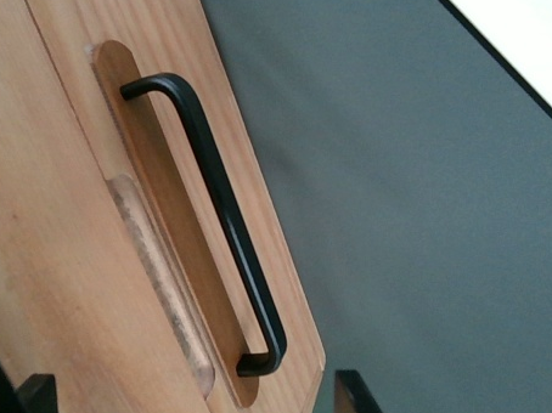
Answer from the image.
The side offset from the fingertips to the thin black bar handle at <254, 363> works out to 2.8 centimeters to the right.
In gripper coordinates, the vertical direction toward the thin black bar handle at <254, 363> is down.
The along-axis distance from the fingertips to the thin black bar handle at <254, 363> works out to 10.3 centimeters.
